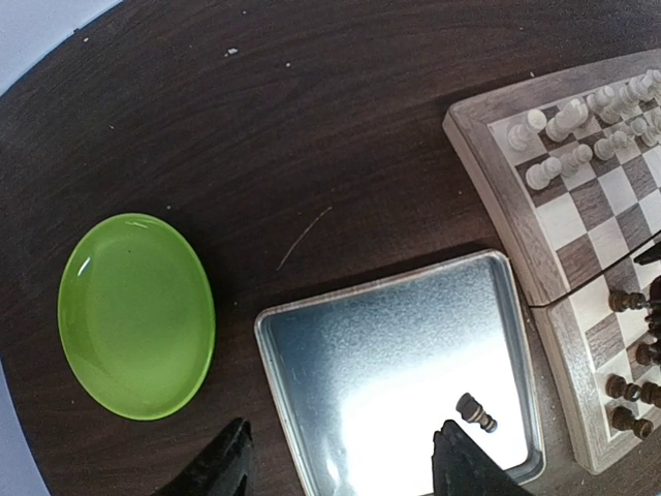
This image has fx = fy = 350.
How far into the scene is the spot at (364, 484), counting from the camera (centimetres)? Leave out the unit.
20.8

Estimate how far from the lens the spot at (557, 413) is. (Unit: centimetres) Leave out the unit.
20.4

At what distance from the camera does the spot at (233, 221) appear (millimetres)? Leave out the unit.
234

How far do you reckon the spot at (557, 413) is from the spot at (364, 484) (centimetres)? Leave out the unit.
14.9

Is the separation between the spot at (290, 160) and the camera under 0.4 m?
yes

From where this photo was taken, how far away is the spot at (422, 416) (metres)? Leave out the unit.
0.210

